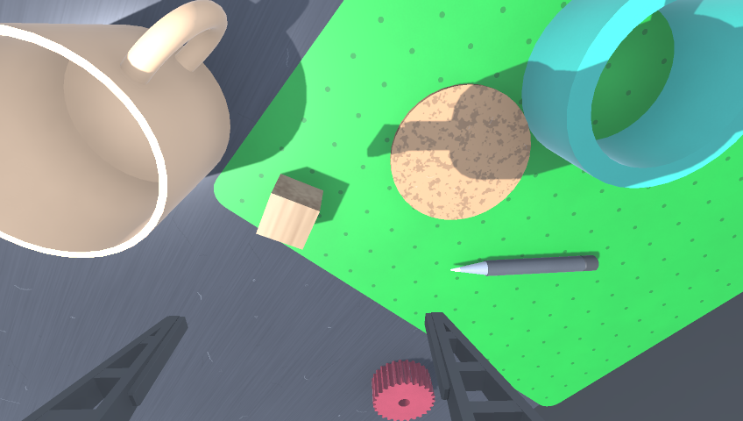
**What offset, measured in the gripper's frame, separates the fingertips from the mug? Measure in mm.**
137 mm left, 35 mm up, 111 mm forward

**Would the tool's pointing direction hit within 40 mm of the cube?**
Yes

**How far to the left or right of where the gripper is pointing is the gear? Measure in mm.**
51 mm right

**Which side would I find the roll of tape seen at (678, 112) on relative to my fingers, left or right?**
Right

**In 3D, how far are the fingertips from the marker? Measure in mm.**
Approx. 192 mm

